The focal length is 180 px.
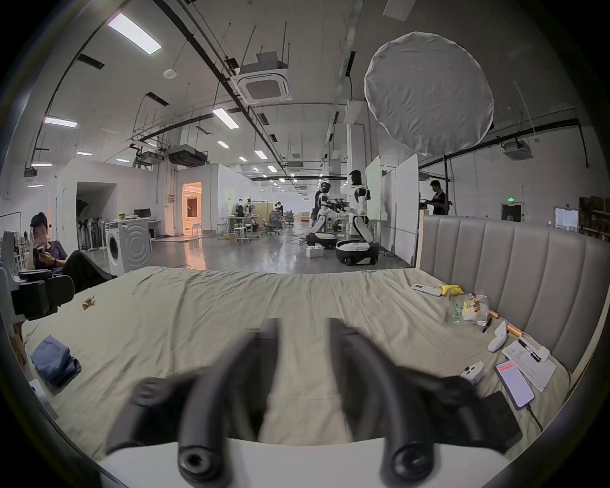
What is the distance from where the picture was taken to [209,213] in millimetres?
6611

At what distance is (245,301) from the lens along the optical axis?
2.206ft

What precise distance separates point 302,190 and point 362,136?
324.4 centimetres

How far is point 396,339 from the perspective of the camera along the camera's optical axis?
425 millimetres

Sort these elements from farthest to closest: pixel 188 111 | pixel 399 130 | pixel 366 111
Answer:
pixel 366 111 > pixel 188 111 > pixel 399 130

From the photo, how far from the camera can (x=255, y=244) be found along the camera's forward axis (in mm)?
4958

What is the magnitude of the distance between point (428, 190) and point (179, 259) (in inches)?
384.42

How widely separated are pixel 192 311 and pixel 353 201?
2.726 meters

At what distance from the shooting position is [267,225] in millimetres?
6573

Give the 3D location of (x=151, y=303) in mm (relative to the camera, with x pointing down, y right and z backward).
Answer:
(246, -638, -539)

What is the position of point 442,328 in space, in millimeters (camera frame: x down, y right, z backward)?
(265, 435, -424)

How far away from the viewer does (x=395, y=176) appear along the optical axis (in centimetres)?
311.0

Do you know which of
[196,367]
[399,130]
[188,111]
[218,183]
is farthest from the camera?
[218,183]

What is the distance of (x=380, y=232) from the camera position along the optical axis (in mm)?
4142

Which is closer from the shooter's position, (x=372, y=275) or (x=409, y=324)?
(x=409, y=324)

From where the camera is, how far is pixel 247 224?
5.883 meters

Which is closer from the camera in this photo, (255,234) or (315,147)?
(255,234)

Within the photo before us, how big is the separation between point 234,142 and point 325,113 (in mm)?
3972

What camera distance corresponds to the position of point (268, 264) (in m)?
3.104

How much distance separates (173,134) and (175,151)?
49.69 inches

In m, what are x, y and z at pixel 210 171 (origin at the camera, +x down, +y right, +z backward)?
(-3.011, -3.902, -6.358)

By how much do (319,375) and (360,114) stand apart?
285.84 inches

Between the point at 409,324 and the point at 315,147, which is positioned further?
the point at 315,147
